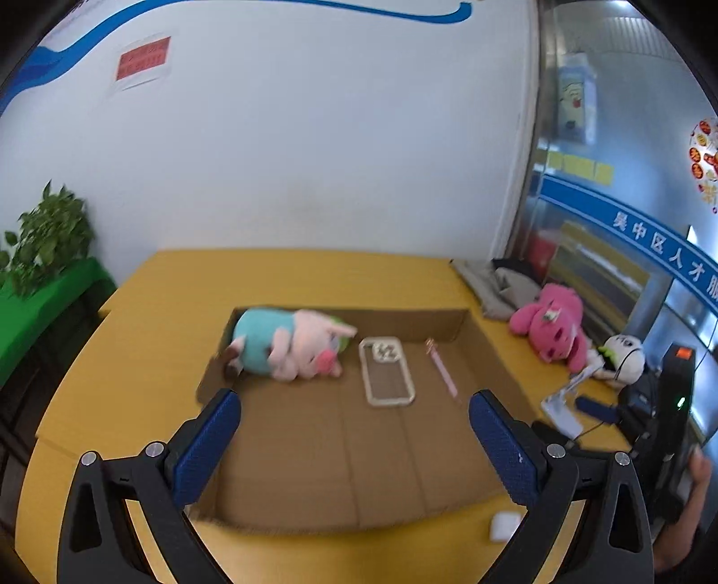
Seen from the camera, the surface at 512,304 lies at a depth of 0.680 meters.
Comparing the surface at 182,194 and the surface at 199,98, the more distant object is the surface at 182,194.
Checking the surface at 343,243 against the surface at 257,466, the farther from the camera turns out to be the surface at 343,243.
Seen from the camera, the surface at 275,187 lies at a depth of 0.766 meters.
